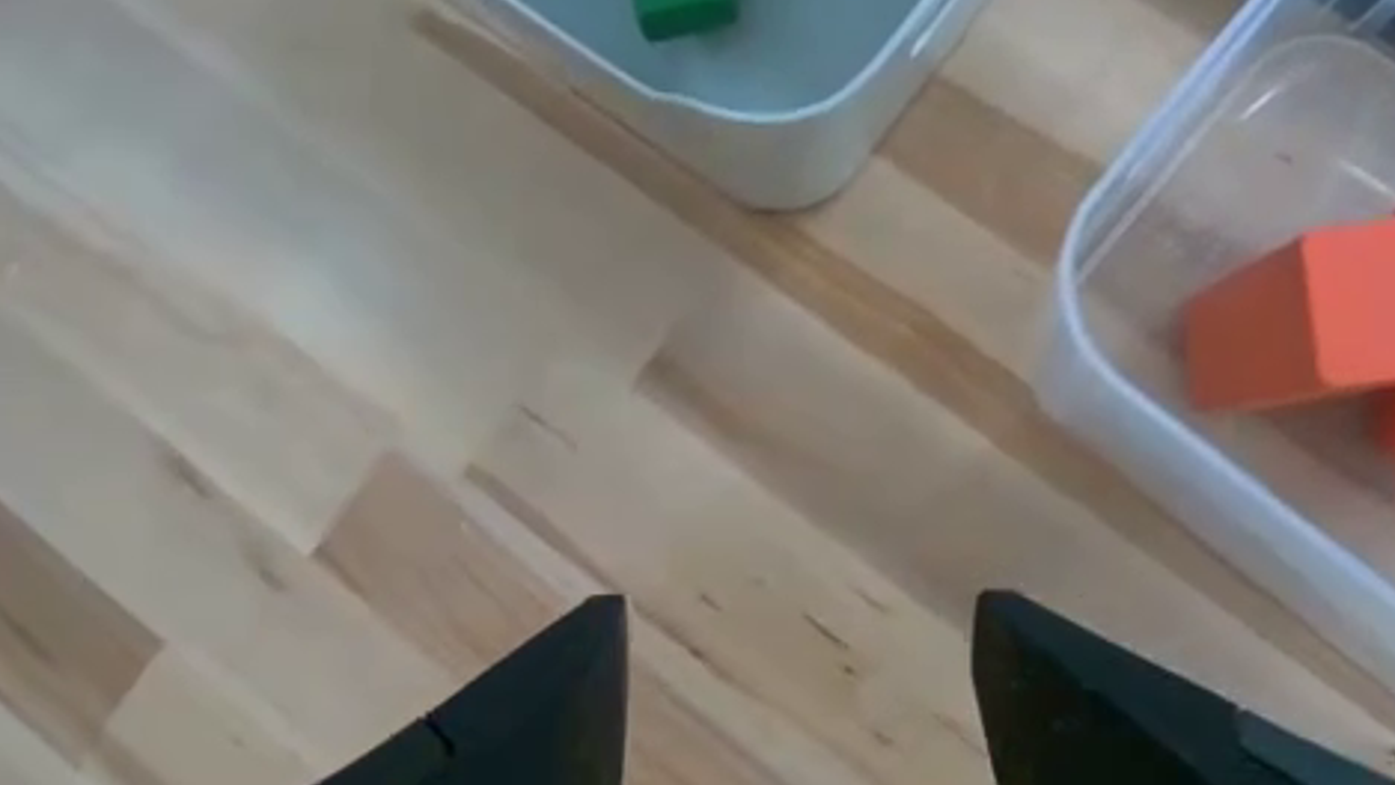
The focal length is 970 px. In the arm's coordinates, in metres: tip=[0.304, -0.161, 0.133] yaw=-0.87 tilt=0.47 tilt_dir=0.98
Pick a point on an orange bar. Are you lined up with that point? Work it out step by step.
Orange bar: at (1345, 316)
Where the gripper would land: (839, 587)
Offset right in the picture ≈ 0.094 m
Offset up in the picture ≈ 0.053 m
Picture right, in the arm's axes = (cos(yaw), sin(yaw)) = (cos(-0.87), sin(-0.87)) = (0.645, -0.764)
Picture up, in the arm's axes = (-sin(yaw), cos(yaw)) = (0.764, 0.645)
Move = offset right · picture right + offset up · picture up = 0.094 · (0.645, -0.764) + 0.053 · (0.764, 0.645) = (0.101, -0.038) m
Goal = tip + move = (0.304, -0.161) + (0.101, -0.038) = (0.405, -0.199) m
Length of the move = √(0.101² + (-0.038)²) = 0.108 m
Lined up (within 0.02 m)? 0.108 ≥ 0.02, so no
